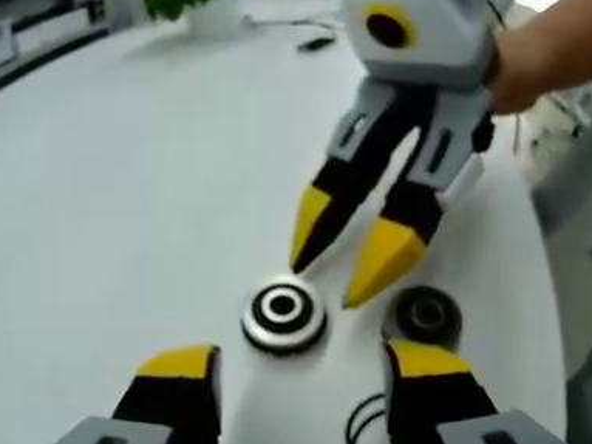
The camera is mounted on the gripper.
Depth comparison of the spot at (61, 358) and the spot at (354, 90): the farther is the spot at (354, 90).
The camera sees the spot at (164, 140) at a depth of 32.2 cm.
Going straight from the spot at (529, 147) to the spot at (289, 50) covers 198.6 cm.
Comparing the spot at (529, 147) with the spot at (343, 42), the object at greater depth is the spot at (529, 147).
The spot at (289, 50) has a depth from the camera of 57.6 cm.
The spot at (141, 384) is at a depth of 8.1 cm.
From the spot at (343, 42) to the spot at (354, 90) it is 30.5 cm.
